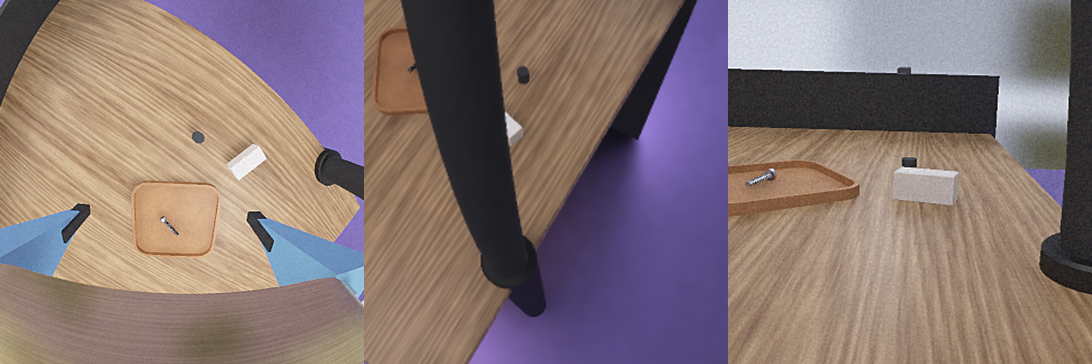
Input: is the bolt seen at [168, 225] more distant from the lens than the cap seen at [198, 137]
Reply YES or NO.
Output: YES
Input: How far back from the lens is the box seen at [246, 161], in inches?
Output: 14.4 inches
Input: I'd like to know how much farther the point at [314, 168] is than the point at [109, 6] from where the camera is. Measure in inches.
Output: 4.9 inches
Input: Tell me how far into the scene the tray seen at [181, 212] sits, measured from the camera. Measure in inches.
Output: 16.8 inches
